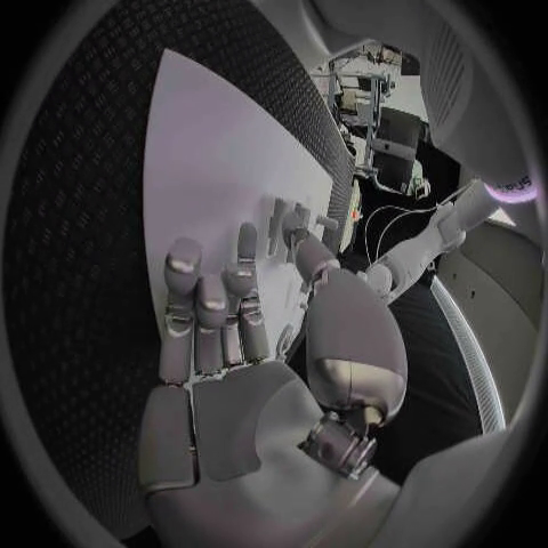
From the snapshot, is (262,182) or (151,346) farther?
(262,182)

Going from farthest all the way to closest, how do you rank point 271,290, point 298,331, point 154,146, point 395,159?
point 395,159 > point 298,331 > point 271,290 > point 154,146

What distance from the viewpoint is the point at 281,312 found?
288 millimetres

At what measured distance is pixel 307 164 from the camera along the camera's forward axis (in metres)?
0.210

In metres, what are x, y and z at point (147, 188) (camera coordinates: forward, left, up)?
(0.066, 0.071, 0.039)

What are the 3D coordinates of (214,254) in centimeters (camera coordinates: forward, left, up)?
(12.3, 4.7, 1.3)

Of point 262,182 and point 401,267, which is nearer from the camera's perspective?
point 262,182

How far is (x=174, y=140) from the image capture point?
6.8cm

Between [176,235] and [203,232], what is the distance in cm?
2.2

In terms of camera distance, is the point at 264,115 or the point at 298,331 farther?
the point at 298,331

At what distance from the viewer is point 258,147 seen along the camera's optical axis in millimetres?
125

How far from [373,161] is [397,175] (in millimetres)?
211

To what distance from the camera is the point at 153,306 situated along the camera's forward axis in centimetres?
9.3

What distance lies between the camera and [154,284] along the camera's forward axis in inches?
3.37

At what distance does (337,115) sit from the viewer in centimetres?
83.2

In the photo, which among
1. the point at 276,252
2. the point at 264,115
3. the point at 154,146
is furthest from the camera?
the point at 276,252

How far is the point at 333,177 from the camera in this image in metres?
0.353

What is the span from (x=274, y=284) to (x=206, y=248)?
135mm

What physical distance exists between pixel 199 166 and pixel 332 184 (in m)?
0.362

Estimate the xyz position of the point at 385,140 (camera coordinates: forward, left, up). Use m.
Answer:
(0.768, -0.846, 0.776)

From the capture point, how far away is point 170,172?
0.074 m

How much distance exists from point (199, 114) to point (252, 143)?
0.056 m
